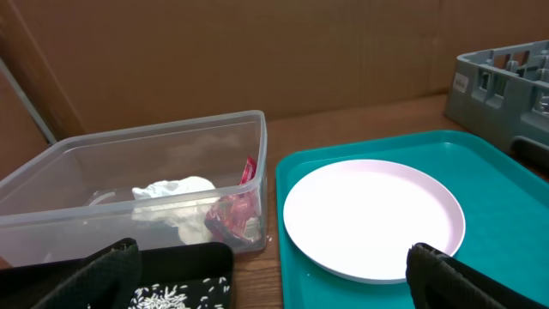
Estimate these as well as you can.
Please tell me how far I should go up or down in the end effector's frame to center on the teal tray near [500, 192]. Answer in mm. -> 110 millimetres down
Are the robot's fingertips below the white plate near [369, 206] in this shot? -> yes
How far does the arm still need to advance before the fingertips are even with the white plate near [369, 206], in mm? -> 201 millimetres
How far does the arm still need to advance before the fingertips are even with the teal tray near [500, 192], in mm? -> 202 millimetres
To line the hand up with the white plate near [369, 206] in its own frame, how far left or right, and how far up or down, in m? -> 0.112 metres to the right; 0.129 metres down
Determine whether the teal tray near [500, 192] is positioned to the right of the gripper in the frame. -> yes
